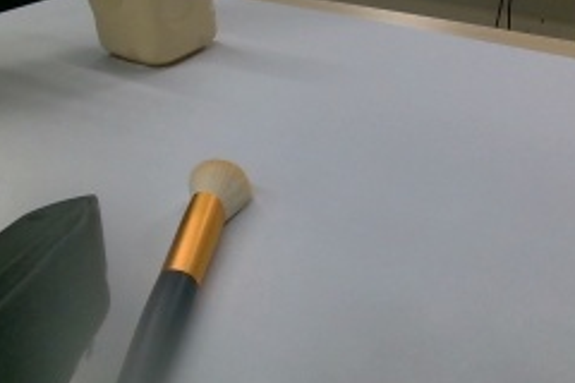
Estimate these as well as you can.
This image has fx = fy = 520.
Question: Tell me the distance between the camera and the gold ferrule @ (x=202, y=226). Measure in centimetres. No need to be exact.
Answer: Approx. 23 cm.

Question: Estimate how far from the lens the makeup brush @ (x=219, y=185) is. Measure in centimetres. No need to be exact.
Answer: Approx. 25 cm.

